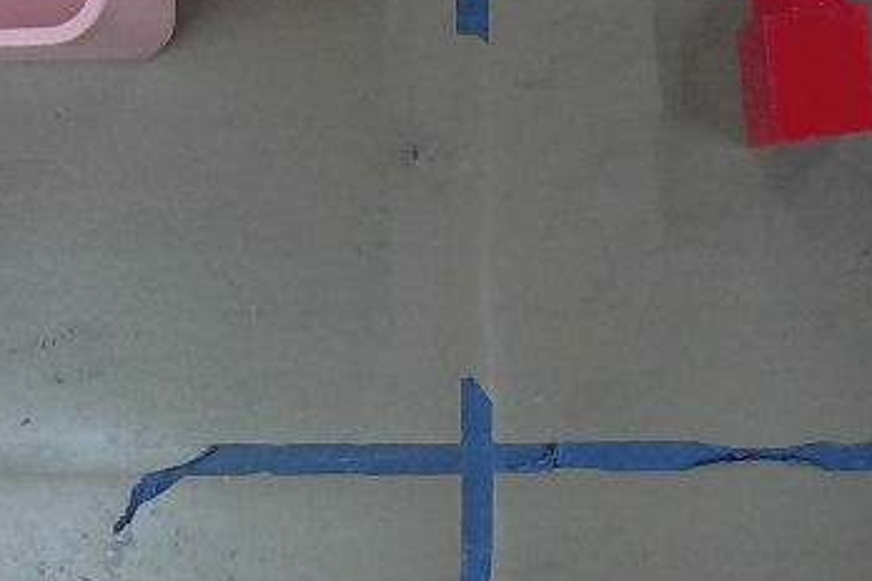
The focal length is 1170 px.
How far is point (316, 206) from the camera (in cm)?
37.0
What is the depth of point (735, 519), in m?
0.380
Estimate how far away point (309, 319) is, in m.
0.375
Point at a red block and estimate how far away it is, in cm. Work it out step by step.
Position in the image: (808, 68)
Edges: (740, 48), (869, 34)
Apparent size = √((869 − 740)² + (48 − 34)²) = 130 px
True size ≈ 3.7 cm
Distance from the camera = focal length × true size / apparent size = 1170 × 3.7 / 130 = 33.3 cm
